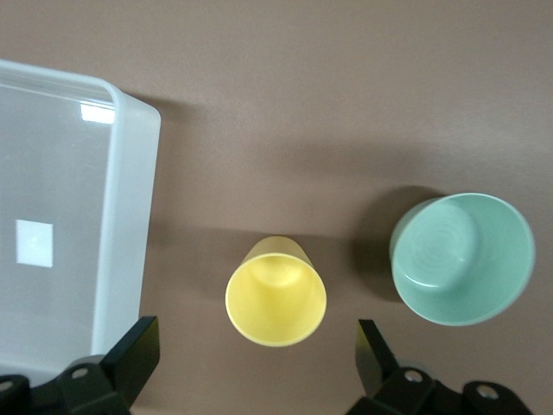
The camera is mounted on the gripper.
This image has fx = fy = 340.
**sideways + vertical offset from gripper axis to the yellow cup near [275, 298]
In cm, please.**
The gripper should go 0.6 cm right and 3.7 cm down.

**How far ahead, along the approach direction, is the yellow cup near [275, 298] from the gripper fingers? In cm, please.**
16.0 cm forward.

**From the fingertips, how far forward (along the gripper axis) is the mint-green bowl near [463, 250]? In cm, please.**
16.7 cm more.

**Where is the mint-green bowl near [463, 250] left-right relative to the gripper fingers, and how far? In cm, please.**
Maybe 19.3 cm right.

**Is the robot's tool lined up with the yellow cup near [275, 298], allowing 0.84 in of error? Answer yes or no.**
no

